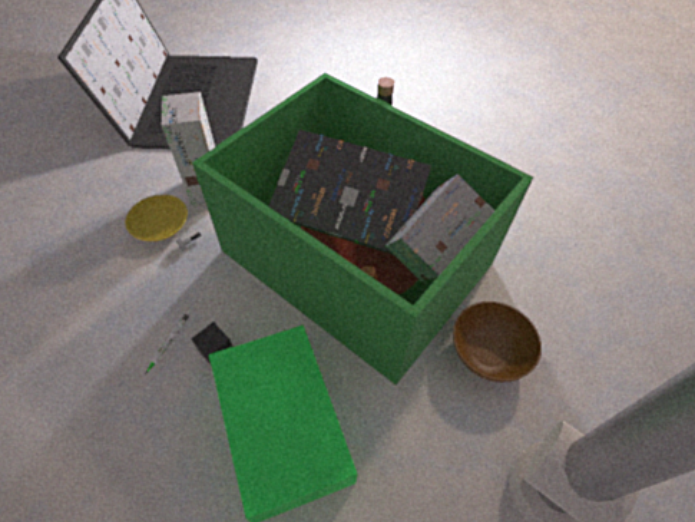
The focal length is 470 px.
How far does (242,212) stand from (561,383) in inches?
21.73

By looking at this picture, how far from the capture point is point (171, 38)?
1283mm

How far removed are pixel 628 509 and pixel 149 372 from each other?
25.92 inches

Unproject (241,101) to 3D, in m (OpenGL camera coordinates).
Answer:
(-0.252, 0.379, -1.109)

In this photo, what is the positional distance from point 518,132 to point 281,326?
0.703 meters

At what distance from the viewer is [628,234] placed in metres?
0.913

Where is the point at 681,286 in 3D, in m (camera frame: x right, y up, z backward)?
(0.589, -0.044, -0.848)

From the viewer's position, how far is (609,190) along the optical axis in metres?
0.980

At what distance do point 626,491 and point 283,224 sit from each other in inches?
19.02

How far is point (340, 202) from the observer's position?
2.348 feet

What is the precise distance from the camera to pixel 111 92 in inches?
38.22

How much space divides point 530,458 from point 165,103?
2.598 feet

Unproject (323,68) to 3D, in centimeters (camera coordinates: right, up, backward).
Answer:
(-6.4, 49.7, -121.2)

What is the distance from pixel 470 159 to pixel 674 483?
53.4 cm

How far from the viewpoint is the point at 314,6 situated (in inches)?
54.79

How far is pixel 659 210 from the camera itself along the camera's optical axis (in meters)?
0.951

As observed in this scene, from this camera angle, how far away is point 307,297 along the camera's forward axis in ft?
2.414

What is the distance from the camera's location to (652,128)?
109.6 cm
